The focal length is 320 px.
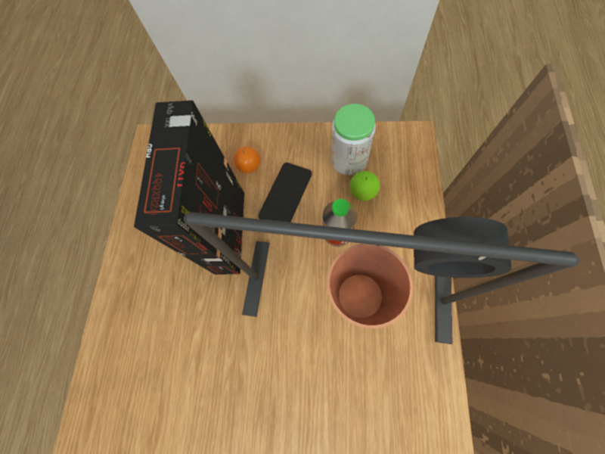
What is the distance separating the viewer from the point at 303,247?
702mm

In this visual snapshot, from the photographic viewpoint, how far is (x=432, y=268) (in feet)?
1.392

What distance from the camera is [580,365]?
53.6cm

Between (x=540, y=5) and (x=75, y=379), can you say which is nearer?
(x=75, y=379)

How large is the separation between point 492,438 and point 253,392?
25.85 inches

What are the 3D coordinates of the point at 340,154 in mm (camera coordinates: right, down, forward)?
(82, -155, 679)

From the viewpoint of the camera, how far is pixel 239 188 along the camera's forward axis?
0.709 metres

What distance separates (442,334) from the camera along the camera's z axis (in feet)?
2.004

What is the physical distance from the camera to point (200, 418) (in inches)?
23.71

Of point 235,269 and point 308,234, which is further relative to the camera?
point 235,269

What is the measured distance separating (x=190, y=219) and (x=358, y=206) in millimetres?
460

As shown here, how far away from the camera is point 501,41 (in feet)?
5.455

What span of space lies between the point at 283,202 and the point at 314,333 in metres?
0.296

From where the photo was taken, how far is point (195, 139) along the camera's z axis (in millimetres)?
467

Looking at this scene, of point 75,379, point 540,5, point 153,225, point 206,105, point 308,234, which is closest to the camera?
point 308,234

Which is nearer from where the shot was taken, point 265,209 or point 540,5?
point 265,209

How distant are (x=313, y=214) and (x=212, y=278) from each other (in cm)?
26.5

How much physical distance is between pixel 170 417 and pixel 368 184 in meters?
0.608

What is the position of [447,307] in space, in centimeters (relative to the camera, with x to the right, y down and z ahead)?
(28.7, 16.0, 62.7)

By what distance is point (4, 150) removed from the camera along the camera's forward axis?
5.420 ft

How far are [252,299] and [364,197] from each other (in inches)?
12.78

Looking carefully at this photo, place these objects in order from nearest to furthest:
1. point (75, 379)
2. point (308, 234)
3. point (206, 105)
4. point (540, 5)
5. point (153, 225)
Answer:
point (308, 234)
point (153, 225)
point (75, 379)
point (206, 105)
point (540, 5)

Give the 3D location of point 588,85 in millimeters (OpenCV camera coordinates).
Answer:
(1389, -684, 1534)
